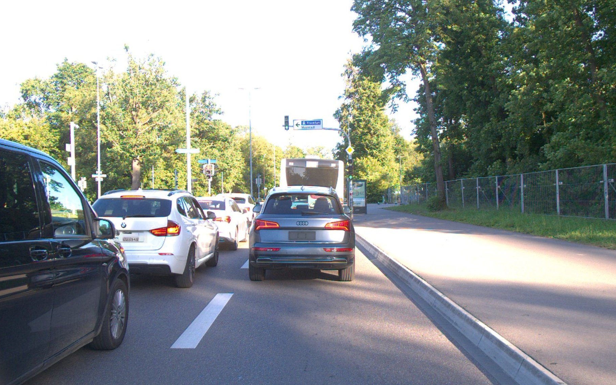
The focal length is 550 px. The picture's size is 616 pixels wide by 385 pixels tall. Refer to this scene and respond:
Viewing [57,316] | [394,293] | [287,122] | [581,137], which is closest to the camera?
[57,316]

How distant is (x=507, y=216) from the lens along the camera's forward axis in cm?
2294

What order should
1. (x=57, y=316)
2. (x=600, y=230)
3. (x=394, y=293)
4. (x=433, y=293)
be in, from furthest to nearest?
(x=600, y=230), (x=394, y=293), (x=433, y=293), (x=57, y=316)

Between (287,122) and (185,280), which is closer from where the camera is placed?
(185,280)

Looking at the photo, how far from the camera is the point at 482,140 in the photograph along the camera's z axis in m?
32.9

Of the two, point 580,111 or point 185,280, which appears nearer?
point 185,280

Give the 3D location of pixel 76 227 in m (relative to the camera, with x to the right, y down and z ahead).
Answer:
(-2.03, 0.29, 4.81)

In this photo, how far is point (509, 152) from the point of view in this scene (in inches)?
1268

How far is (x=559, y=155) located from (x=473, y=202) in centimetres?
1259

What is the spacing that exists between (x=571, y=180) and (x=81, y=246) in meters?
23.4

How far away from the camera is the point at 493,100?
33.8 metres

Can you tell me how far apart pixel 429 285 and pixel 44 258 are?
5.85 metres

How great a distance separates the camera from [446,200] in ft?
135

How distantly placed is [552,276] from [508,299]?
210 centimetres

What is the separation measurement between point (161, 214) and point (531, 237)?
35.4 feet

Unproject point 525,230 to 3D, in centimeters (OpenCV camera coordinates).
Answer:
(693, 114, 1731)

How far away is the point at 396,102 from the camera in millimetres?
38606

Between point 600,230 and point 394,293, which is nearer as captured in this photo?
point 394,293

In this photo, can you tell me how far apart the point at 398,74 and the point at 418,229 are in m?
17.6

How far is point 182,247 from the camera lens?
8.44 m

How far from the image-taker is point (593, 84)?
2309 centimetres

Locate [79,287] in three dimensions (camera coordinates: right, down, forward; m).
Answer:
(-1.83, 0.72, 4.40)

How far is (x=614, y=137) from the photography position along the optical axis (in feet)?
65.0
